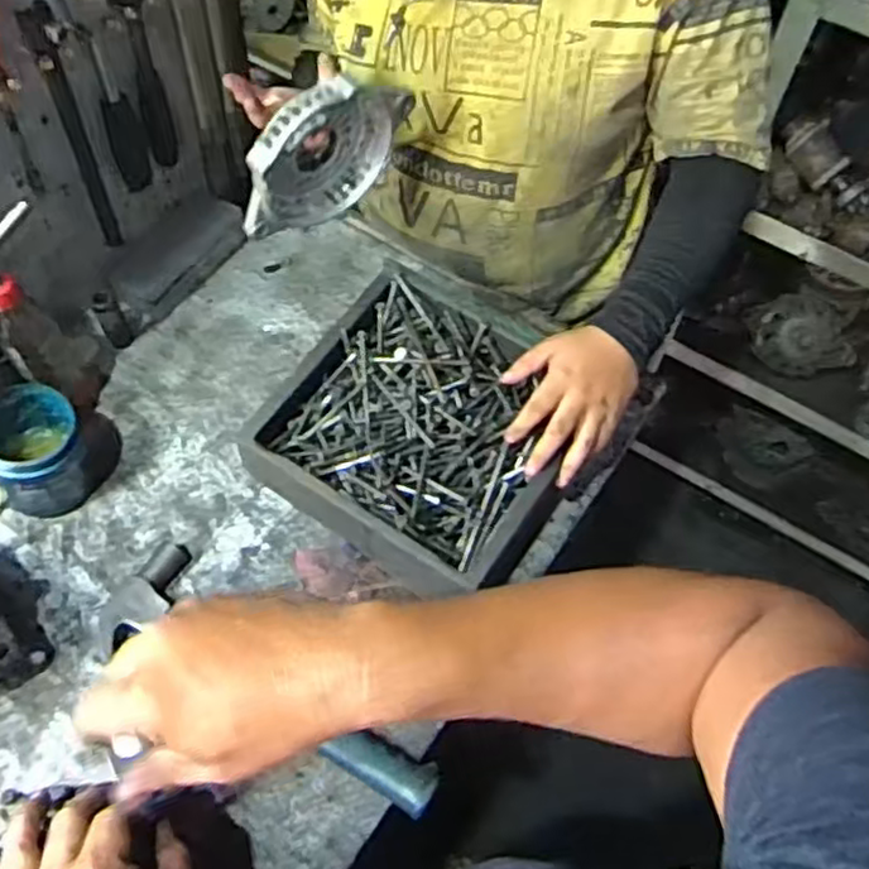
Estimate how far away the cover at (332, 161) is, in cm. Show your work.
Opposite edges: (382, 85), (248, 238)
True span ≈ 18.4 cm
Apparent span = √((382 − 248)² + (238 − 85)²) = 203 px
Focal length ≈ 830 px
Depth = focal length × true span / apparent span = 830 × 18.4 / 203 = 75.2 cm
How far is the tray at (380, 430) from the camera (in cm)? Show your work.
Opposite edges: (308, 352), (547, 522)
True span ≈ 28.1 cm
Apparent span = √((547 − 308)² + (522 − 352)²) = 293 px
Depth = focal length × true span / apparent span = 830 × 28.1 / 293 = 79.6 cm
